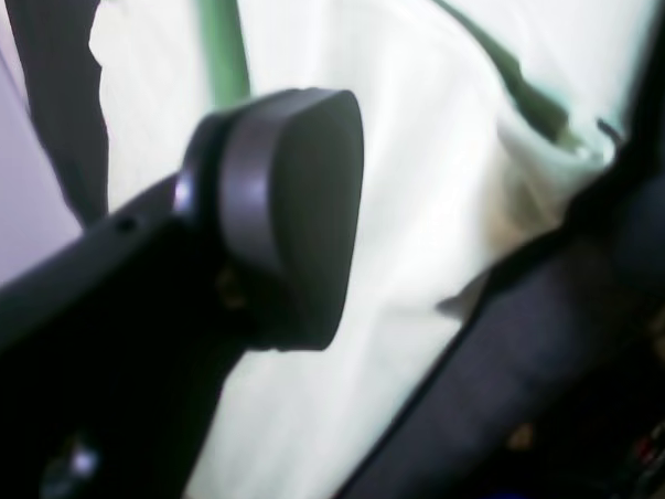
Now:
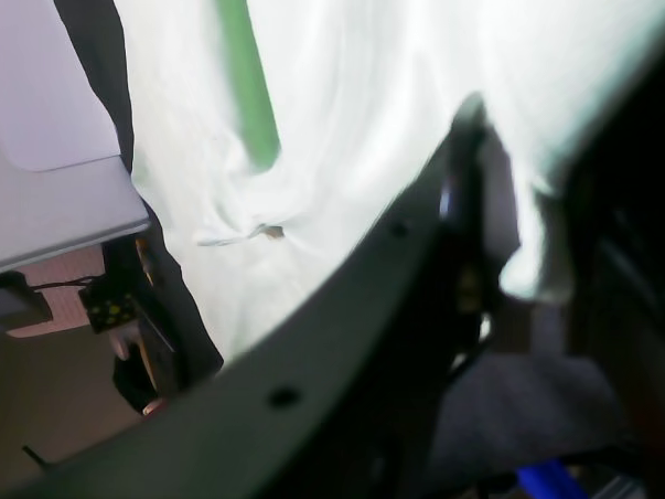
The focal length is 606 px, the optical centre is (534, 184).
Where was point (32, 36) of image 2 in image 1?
[4, 158]
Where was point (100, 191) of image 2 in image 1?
hidden
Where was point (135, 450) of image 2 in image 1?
on the gripper
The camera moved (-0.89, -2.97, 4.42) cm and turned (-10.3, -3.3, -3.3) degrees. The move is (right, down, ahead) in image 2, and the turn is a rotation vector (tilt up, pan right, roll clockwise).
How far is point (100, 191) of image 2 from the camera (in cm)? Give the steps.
Same point in image 1: hidden, so can't triangulate
Estimated depth ≈ 69.5 cm
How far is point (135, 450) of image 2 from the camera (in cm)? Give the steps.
Same point in image 1: it moves with the camera, so can't triangulate
Estimated depth ≈ 5.2 cm
